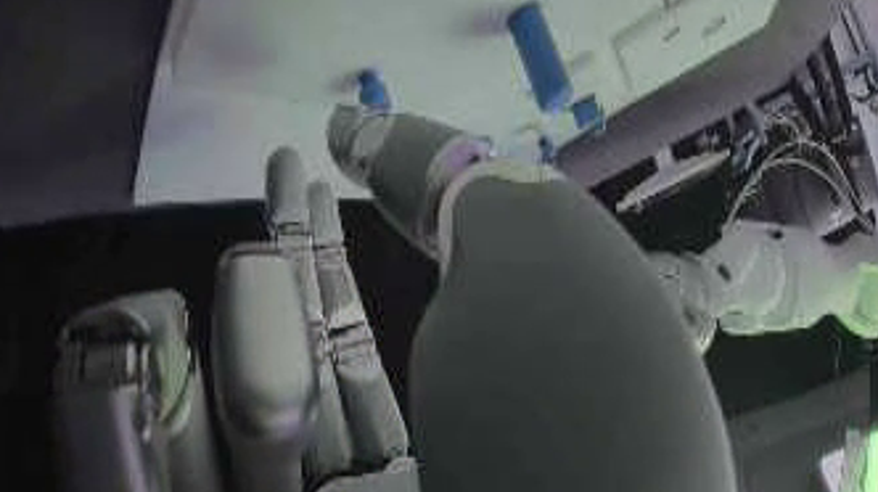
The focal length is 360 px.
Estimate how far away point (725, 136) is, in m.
1.141
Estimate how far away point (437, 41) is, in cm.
16.0
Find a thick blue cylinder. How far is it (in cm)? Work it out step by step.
Location: (530, 25)
Edges: (520, 9), (561, 110)
Apparent span = sqrt((561 - 520)^2 + (110 - 9)^2) = 109 px
True span ≈ 4.1 cm
Distance from the camera = focal length * true span / apparent span = 360 * 4.1 / 109 = 13.5 cm
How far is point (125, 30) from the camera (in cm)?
9.1
